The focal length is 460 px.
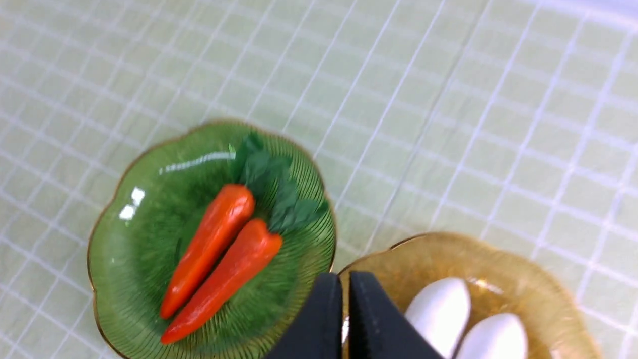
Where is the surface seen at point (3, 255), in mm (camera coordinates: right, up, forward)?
(-372, -90, 546)

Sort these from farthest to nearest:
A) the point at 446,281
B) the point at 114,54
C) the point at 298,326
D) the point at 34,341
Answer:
the point at 114,54 → the point at 34,341 → the point at 446,281 → the point at 298,326

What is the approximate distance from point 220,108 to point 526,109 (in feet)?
1.17

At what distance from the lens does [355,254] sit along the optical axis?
47.1cm

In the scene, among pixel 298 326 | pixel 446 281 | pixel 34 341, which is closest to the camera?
pixel 298 326

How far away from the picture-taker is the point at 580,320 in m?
0.38

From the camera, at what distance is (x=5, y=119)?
2.060ft

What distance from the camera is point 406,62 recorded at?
54.8cm

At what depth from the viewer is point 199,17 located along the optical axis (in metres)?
0.63

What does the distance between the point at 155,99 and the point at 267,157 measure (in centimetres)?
20.2

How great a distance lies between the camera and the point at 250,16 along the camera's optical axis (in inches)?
24.22

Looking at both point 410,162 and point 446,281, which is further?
point 410,162

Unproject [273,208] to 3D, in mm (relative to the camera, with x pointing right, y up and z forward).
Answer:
(-47, -30, 472)

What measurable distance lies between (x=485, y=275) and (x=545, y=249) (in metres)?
0.08

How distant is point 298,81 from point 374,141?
0.13 m

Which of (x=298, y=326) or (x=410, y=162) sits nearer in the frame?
(x=298, y=326)

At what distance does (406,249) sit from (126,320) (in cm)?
29.2

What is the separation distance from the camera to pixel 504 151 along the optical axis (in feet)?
1.60

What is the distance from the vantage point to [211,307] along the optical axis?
0.46 m

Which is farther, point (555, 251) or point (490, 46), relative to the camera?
point (490, 46)

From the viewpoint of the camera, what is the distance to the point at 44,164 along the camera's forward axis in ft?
1.93

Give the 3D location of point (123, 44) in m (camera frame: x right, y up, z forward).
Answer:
(-0.268, 0.184, 0.638)

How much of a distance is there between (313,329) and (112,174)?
1.769ft
